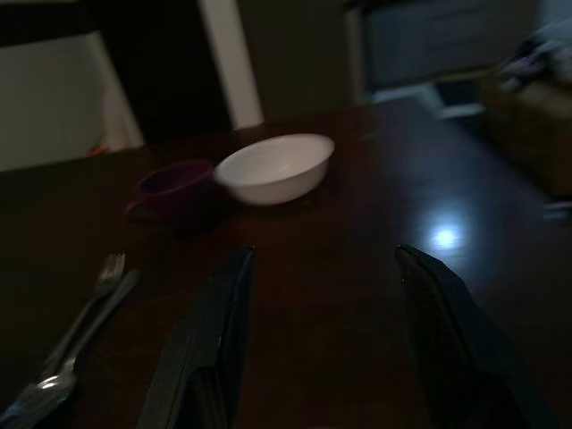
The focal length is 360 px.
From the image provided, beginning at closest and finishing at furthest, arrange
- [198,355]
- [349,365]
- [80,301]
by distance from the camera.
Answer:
[198,355] → [349,365] → [80,301]

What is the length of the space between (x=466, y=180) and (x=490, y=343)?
370 millimetres

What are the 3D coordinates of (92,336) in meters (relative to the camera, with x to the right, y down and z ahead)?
(-0.164, 0.106, 0.305)

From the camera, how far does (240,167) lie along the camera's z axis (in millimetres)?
498

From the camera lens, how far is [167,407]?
0.061 metres

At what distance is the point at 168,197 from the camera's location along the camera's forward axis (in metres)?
0.394

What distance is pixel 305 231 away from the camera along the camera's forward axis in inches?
14.96

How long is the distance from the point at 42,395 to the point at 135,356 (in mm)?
64

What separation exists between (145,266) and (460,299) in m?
0.360

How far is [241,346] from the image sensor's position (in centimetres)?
8.2

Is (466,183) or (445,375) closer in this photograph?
(445,375)

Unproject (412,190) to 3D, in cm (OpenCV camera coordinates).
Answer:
(14.0, -2.3, 40.3)

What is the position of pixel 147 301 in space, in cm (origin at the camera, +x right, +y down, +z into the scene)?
(-12.8, 8.3, 33.0)

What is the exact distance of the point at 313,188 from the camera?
0.425 meters

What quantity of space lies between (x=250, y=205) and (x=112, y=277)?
6.85 inches

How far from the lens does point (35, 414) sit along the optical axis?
24.1 cm

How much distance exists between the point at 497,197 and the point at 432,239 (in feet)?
0.313

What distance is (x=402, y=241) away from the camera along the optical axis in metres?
0.330

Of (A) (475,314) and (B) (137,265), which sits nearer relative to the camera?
(A) (475,314)

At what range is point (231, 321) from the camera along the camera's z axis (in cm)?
7.5

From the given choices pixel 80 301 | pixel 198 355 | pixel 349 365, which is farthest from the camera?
pixel 80 301
